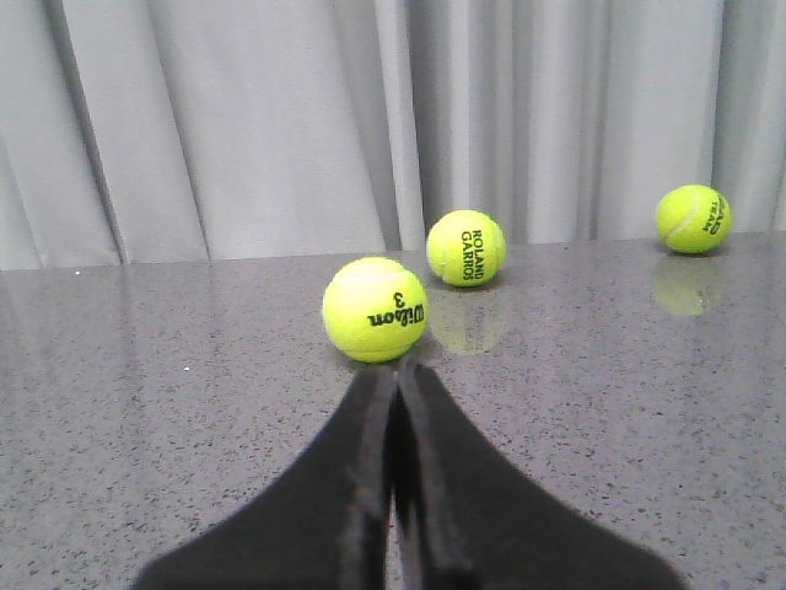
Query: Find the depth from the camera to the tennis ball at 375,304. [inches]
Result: 14 in.
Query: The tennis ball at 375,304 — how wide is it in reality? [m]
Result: 0.07 m.
